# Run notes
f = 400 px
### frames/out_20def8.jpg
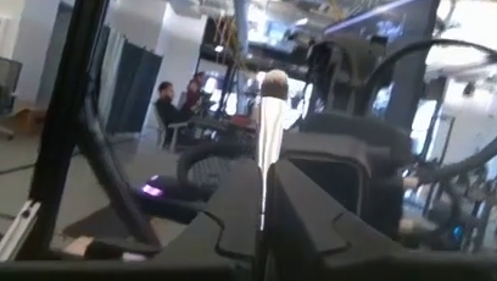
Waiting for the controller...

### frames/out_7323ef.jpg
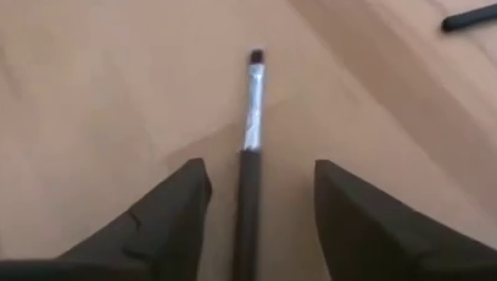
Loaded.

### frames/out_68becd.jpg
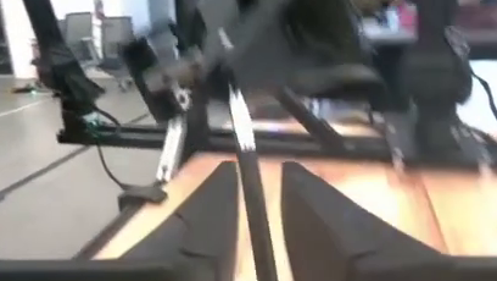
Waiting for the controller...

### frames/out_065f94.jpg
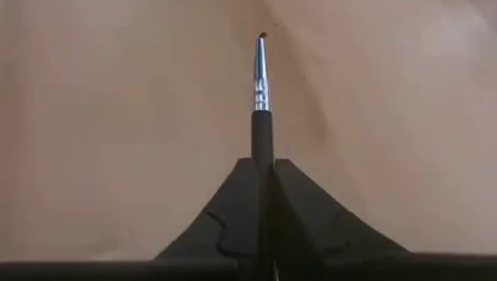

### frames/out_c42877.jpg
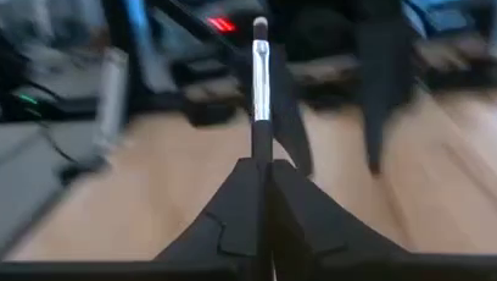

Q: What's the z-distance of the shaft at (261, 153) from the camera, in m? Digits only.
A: 0.11
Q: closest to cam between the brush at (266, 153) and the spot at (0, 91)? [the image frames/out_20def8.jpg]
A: brush at (266, 153)
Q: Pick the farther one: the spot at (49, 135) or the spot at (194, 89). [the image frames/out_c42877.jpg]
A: spot at (49, 135)
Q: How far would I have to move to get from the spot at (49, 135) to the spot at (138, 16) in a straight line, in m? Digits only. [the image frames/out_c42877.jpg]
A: 0.24
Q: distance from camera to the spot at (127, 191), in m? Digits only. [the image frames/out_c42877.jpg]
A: 0.42
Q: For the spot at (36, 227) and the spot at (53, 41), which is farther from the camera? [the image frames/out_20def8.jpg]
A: spot at (53, 41)
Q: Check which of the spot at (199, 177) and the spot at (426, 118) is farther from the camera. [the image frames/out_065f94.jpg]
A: spot at (426, 118)
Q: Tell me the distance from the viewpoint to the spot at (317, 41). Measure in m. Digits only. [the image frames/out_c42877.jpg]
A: 0.23
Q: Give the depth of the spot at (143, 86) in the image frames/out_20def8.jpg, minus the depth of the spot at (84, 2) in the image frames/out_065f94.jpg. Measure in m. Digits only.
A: 4.64
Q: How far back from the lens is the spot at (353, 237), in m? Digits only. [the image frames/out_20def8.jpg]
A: 0.07
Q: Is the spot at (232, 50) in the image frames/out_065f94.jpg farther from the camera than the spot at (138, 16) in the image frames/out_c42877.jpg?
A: no
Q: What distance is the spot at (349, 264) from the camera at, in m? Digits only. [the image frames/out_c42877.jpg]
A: 0.06
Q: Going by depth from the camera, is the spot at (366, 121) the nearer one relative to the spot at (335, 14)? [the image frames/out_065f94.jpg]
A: yes
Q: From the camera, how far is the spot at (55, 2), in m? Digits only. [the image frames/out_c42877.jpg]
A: 4.10
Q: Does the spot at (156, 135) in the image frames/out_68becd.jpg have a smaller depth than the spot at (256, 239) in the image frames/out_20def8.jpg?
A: no
